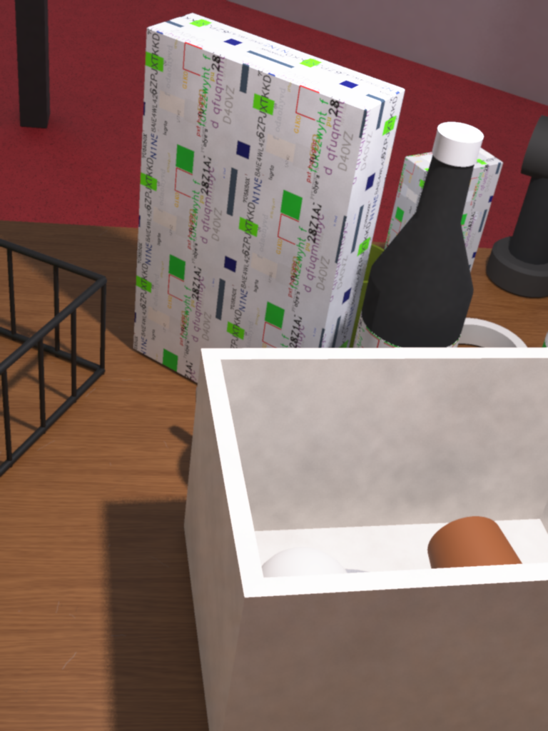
how far apart the box at x=253, y=193 and the surface at x=155, y=247
Give it in centimeters. Leave out the unit.
=> 12.6
Estimate, in the real 3D scene, the distance from the surface at x=460, y=286 to the surface at x=292, y=6. Give it in centimeters. Leave out the unit.
=> 357.7
Say whether the surface at x=460, y=286 is located less than 90 cm from the camera that shot this.
=> yes
I'm wondering how far the surface at x=242, y=196 is from the surface at x=206, y=102. Give it in centimeters. Leave out the unit.
=> 7.4
How far do you reckon the surface at x=443, y=170 is from the surface at x=273, y=593? Give it in centimeters. Leave out the unit.
=> 30.6
Find the depth of the box at x=253, y=193. Give it in centimeters. Leave out the unit.
=> 71.7
The surface at x=292, y=6 and the surface at x=155, y=247: which one is nearer to the camera?
=> surface at x=155, y=247
